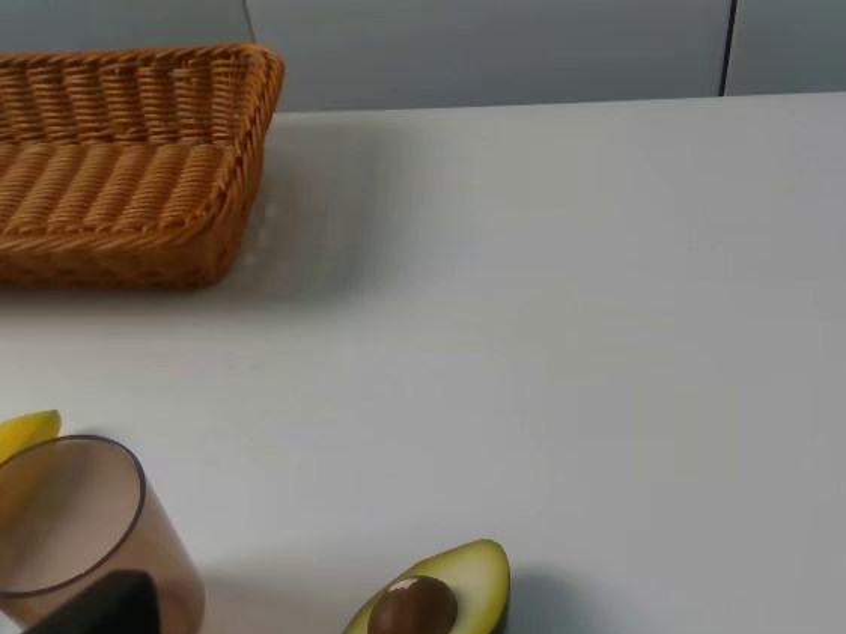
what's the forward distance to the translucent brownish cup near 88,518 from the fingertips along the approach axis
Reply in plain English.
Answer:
The approach depth from the fingertips to the translucent brownish cup near 88,518 is about 224 mm.
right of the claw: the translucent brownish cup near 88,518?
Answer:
No
